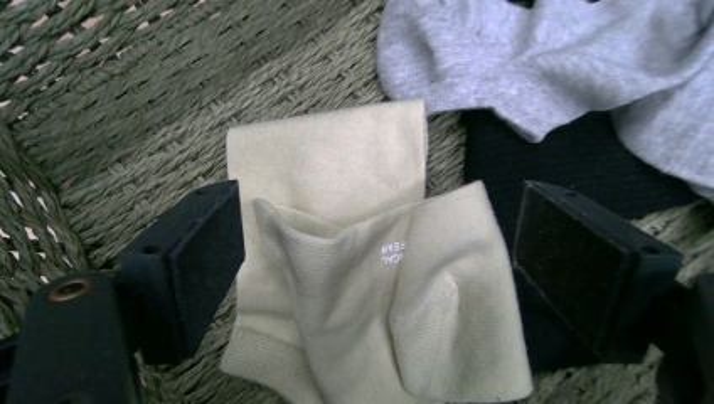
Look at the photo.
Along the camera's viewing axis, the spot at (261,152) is 0.145 meters out.
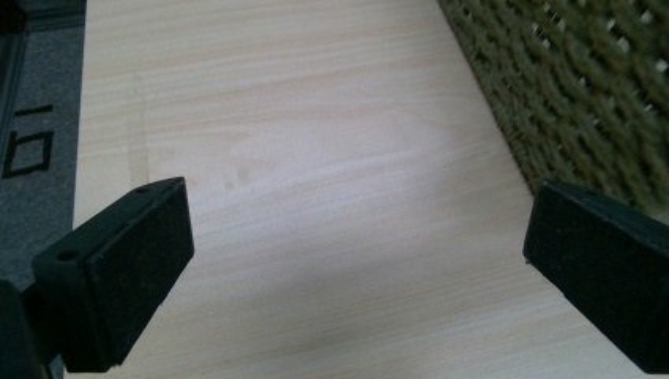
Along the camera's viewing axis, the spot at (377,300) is 0.152 meters out.
